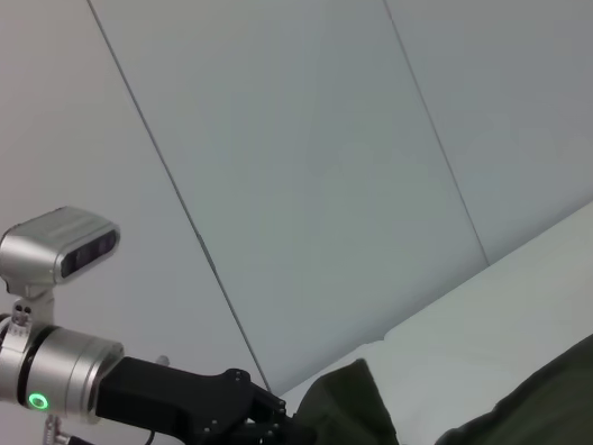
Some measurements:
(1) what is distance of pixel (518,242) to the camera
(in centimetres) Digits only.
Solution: 105.6
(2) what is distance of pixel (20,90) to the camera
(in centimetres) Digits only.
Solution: 78.3
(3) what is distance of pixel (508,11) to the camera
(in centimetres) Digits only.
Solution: 104.8
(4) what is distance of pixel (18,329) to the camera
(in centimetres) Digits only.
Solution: 47.7
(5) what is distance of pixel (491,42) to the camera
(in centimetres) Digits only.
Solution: 103.8
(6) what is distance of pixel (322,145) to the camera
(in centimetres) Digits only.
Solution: 92.9
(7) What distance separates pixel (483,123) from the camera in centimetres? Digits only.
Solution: 103.3
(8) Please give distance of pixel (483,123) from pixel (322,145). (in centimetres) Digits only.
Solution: 27.5
